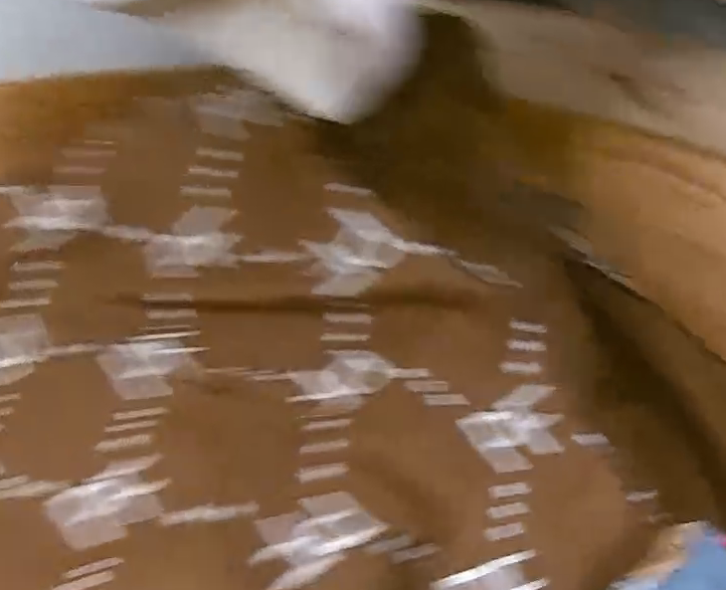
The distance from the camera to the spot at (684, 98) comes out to 42.5 cm.
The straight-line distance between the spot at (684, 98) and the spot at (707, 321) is 14.0 cm.
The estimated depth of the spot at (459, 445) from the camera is 25.3 cm.
